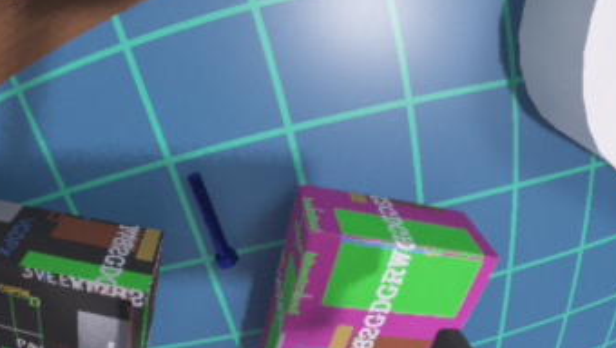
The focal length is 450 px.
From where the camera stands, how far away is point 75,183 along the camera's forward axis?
0.486 feet

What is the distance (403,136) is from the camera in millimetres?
158

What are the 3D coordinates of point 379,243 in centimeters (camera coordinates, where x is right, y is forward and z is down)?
(2.2, 13.5, 2.1)

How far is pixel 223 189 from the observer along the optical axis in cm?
15.7

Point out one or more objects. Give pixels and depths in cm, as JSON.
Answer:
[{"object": "bolt", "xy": [212, 225], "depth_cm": 15.6}, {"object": "box", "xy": [365, 301], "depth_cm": 14.4}]

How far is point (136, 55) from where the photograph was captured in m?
0.13

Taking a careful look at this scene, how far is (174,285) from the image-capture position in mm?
172

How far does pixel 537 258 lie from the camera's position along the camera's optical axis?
19.0cm

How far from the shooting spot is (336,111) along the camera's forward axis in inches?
5.95

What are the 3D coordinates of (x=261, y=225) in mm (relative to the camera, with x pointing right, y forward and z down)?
(-17, 165, 19)

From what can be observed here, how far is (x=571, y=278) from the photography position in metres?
0.20
